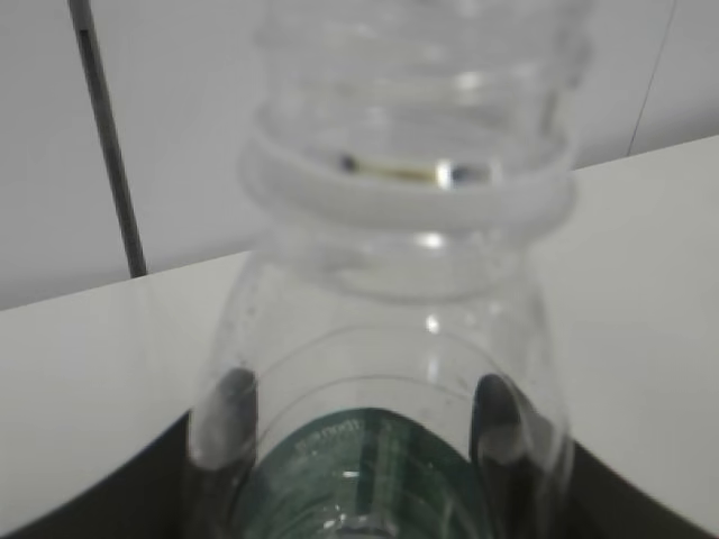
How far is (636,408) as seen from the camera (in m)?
0.245

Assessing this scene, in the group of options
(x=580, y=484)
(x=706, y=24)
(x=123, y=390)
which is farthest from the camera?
(x=706, y=24)

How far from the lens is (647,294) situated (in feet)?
1.015

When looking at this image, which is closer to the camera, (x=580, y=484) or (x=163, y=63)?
(x=580, y=484)

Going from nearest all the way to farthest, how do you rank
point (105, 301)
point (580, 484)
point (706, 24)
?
1. point (580, 484)
2. point (105, 301)
3. point (706, 24)

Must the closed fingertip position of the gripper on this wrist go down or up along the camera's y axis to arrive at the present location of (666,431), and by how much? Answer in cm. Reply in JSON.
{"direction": "down", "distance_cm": 4.4}

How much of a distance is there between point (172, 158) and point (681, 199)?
346mm

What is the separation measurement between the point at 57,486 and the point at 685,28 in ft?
1.653

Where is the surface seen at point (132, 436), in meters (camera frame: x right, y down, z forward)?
(-0.094, 0.076, 0.229)

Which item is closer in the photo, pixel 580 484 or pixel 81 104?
pixel 580 484

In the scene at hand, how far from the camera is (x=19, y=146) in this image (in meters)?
0.276

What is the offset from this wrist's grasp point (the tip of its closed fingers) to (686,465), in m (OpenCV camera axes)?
(0.128, 0.053, 0.101)

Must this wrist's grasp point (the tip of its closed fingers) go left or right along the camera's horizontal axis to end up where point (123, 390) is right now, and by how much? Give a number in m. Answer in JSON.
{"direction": "left", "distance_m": 0.108}

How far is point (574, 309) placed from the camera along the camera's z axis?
0.981ft

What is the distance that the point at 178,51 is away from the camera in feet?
0.941

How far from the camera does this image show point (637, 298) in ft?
1.009

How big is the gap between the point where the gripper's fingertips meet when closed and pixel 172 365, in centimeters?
16.9

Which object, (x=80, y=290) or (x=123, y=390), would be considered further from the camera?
(x=80, y=290)

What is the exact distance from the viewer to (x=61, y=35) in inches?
10.20

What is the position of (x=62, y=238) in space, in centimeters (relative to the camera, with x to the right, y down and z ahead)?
(-16.5, -0.7, 30.9)

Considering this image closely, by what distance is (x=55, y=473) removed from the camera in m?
0.215

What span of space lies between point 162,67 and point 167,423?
177 mm

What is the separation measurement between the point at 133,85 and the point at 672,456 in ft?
0.985

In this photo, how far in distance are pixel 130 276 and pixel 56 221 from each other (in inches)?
2.11

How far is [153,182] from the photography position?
31.5 centimetres

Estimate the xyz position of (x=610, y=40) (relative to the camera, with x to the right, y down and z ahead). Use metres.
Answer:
(0.182, -0.153, 0.406)
